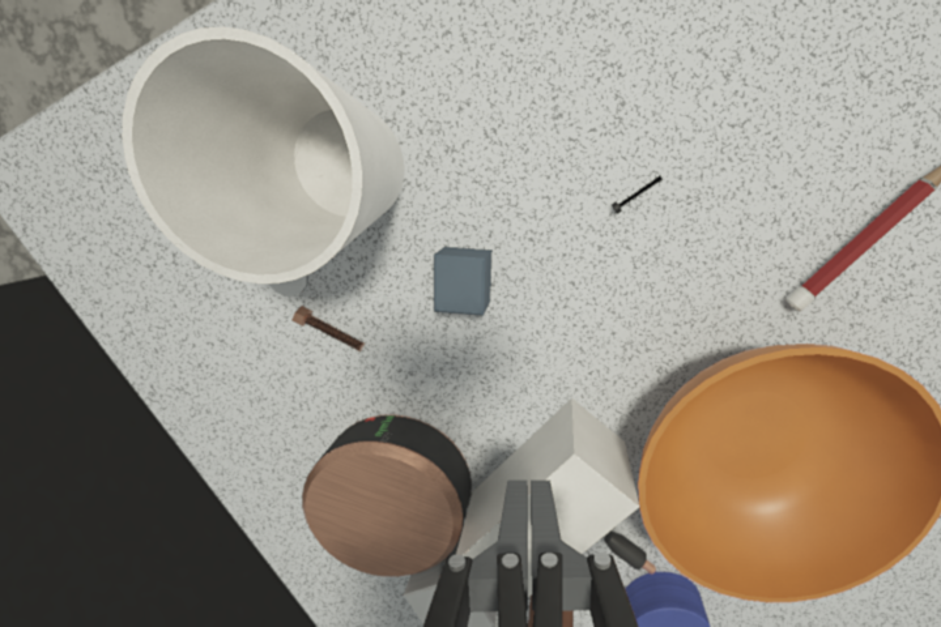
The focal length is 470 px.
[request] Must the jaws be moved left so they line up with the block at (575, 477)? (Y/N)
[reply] N
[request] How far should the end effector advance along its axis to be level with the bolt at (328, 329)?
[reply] 8 centimeters
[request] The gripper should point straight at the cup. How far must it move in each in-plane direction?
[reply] 11 centimeters left, then 12 centimeters up
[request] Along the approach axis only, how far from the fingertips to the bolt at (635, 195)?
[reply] 8 centimeters
